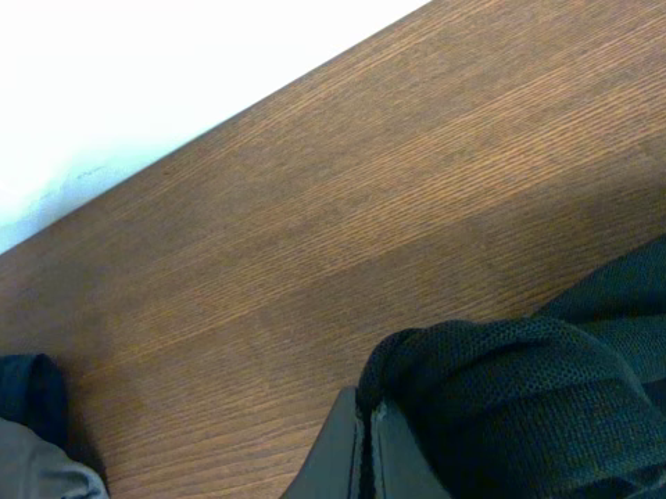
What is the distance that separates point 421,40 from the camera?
0.288 m

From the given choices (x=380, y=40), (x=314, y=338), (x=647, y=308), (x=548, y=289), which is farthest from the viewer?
(x=380, y=40)

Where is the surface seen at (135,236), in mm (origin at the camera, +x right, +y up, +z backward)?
(-155, 10, -369)

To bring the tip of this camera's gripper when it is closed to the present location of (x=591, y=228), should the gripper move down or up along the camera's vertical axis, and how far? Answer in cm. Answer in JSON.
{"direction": "up", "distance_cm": 4.5}

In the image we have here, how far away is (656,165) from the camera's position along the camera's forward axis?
0.213m

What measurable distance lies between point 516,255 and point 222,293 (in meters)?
0.195

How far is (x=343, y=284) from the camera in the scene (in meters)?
0.278

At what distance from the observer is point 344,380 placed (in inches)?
10.46

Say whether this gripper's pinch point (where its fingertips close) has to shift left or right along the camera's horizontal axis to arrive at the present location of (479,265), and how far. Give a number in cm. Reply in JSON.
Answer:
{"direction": "right", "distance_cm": 7.4}

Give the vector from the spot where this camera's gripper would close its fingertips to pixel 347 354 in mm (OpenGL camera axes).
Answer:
(2, -28, -173)

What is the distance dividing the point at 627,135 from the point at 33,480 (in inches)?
15.78

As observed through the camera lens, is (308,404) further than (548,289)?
Yes

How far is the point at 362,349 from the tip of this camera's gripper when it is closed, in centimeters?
17.2

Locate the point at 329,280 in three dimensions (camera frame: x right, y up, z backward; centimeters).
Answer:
(-0.2, -2.0, -28.3)

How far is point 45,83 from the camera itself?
11.18 inches

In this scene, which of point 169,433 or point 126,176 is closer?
point 169,433

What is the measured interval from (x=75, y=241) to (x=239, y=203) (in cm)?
16.9

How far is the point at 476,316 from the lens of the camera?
0.782ft

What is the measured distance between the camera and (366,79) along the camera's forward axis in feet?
0.987

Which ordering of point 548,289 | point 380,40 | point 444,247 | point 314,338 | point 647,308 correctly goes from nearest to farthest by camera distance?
1. point 647,308
2. point 548,289
3. point 444,247
4. point 314,338
5. point 380,40

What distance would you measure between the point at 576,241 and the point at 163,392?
0.933 feet

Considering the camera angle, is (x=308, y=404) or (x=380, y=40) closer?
(x=308, y=404)

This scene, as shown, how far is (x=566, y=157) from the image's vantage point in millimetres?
233

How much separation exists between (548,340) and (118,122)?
324mm

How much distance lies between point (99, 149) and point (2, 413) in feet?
0.655

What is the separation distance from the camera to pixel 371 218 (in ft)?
0.915

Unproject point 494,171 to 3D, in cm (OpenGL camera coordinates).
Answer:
(9.2, 4.5, -25.0)
